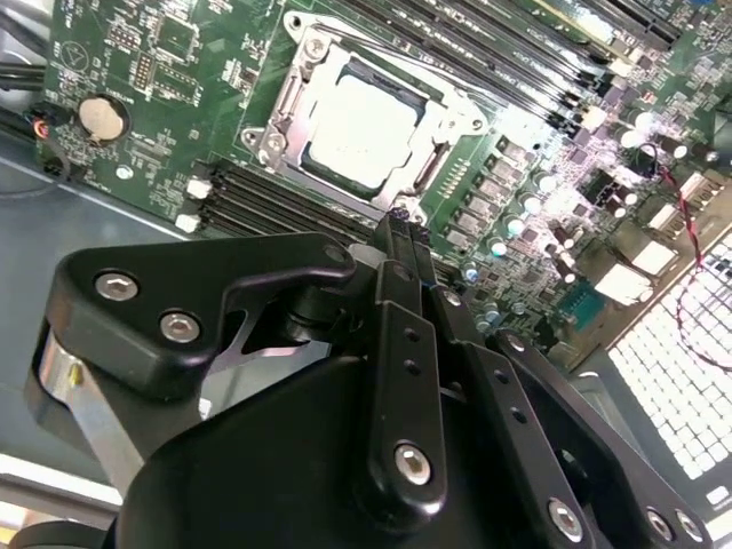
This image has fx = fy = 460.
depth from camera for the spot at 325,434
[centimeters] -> ~7.0 centimeters
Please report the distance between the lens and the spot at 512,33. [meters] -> ~0.194 meters
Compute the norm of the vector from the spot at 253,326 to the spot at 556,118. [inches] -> ~7.0 inches
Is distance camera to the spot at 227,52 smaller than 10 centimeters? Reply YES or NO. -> NO
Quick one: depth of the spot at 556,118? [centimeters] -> ~20.8 centimeters
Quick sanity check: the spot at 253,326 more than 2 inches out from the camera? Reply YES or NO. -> YES
